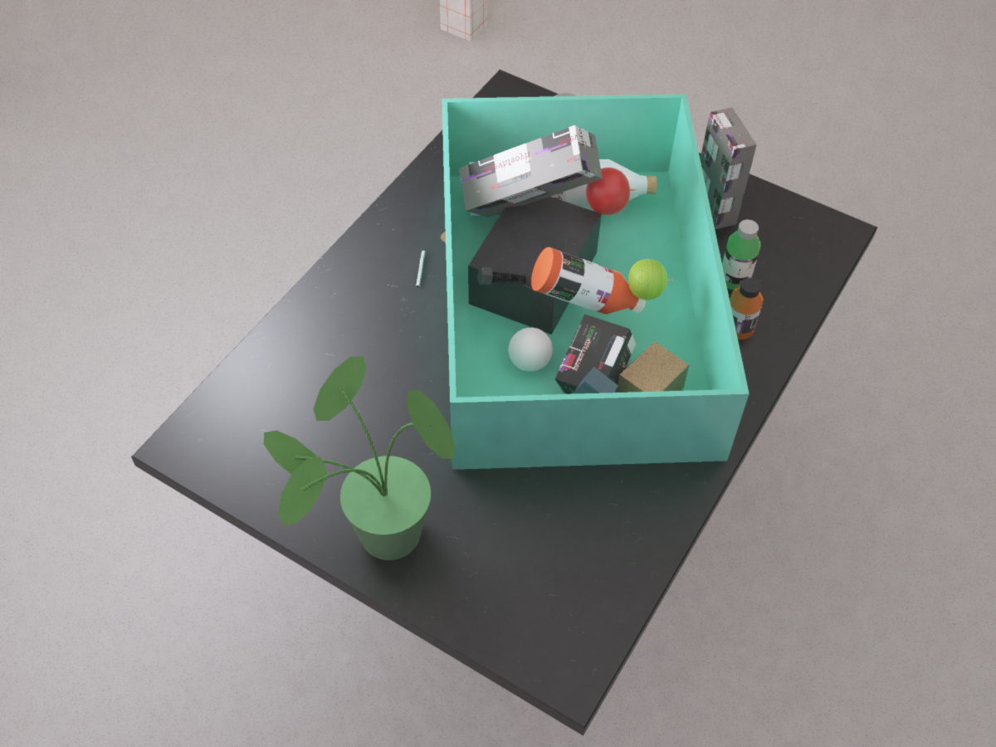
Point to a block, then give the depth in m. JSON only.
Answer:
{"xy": [596, 383], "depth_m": 1.651}

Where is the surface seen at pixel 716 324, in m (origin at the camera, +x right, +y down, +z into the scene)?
(0.319, -0.072, 1.711)

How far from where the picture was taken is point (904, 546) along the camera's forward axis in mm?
2366

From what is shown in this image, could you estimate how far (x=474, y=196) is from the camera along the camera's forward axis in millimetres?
1844

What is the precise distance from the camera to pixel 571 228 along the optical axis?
72.42 inches

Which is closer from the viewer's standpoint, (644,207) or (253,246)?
(644,207)

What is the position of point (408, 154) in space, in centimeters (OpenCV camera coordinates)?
(-22.9, -56.2, 300.9)

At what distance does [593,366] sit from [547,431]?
143 millimetres

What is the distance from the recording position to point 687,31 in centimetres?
331.6

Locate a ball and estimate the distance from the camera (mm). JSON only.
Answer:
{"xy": [530, 349], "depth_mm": 1741}

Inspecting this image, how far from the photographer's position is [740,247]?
5.986 ft

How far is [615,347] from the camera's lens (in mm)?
1707

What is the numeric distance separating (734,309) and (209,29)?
6.861ft

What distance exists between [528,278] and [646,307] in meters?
0.216

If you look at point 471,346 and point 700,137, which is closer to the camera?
point 471,346

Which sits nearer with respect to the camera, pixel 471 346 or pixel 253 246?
pixel 471 346

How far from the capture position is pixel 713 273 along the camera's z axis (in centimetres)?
172.3

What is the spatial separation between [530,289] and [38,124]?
186.4cm

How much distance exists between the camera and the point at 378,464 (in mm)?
1492
